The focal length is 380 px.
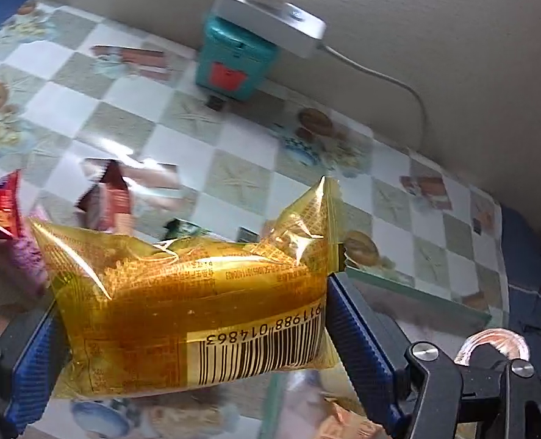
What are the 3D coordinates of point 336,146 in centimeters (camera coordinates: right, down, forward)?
(8.4, -8.8, 45.5)

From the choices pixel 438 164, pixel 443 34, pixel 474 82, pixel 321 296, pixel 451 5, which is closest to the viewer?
pixel 321 296

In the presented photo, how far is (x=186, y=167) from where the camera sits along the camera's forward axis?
34.4 cm

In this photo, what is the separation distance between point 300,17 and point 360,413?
1.209 feet

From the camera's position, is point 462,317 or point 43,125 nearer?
point 43,125

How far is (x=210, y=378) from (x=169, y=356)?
0.01 m

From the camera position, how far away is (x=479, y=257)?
0.48m

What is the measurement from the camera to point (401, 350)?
8.3 centimetres

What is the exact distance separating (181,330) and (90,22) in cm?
44.1

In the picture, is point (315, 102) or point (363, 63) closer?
point (363, 63)

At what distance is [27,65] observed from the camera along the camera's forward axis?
12.44 inches

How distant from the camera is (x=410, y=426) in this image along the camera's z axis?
2.42 inches

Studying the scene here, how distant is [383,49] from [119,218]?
0.36m

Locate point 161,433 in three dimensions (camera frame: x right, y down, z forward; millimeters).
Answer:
(-69, 156, 230)

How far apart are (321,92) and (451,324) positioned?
333 mm

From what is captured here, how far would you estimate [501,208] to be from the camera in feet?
1.80

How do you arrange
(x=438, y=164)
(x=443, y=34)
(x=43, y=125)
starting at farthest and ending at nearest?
(x=438, y=164)
(x=443, y=34)
(x=43, y=125)

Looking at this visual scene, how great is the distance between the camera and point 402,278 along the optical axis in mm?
398

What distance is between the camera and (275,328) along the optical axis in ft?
0.35

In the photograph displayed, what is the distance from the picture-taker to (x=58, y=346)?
84 millimetres

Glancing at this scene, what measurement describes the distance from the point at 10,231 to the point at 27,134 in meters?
0.13

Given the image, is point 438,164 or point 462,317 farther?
point 438,164

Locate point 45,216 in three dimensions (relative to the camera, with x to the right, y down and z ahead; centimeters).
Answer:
(-17.9, 0.1, 26.2)
